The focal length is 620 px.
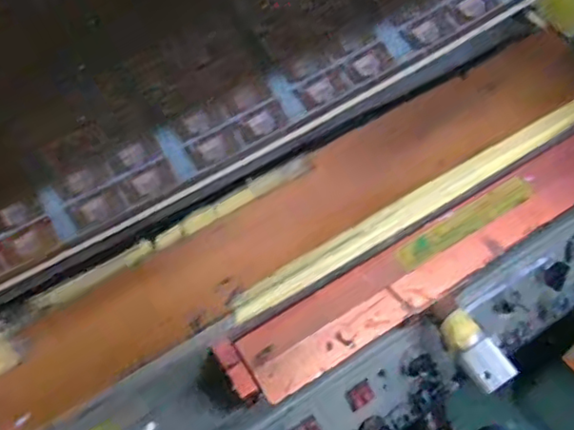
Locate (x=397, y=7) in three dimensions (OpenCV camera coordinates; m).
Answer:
(0.078, -0.146, 0.434)

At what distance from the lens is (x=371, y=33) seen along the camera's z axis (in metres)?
0.430

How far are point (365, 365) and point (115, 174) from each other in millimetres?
280

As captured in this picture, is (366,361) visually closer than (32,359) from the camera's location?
No

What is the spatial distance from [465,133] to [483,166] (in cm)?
6.4

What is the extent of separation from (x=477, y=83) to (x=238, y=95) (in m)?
0.208

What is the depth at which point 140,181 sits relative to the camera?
41.5 centimetres

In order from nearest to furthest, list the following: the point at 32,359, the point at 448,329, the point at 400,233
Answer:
the point at 32,359 < the point at 400,233 < the point at 448,329

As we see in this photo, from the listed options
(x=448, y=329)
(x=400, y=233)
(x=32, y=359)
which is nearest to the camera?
(x=32, y=359)

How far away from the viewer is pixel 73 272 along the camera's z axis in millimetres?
428

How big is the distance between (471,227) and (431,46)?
13.8cm

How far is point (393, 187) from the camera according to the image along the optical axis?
0.542 metres

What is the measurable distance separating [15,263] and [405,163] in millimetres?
316

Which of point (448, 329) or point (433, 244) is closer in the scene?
point (433, 244)

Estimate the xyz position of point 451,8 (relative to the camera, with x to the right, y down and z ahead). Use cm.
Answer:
(11.4, -14.3, 42.5)

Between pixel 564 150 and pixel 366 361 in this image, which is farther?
pixel 366 361

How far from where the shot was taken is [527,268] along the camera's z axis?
60.4cm

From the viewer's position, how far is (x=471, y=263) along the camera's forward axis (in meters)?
0.453

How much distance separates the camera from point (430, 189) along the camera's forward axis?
18.27 inches

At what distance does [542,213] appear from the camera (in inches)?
18.78

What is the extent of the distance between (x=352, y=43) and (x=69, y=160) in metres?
0.207

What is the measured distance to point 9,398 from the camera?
0.389 metres

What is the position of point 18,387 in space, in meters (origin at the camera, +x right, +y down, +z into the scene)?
(-0.165, 0.107, 0.392)
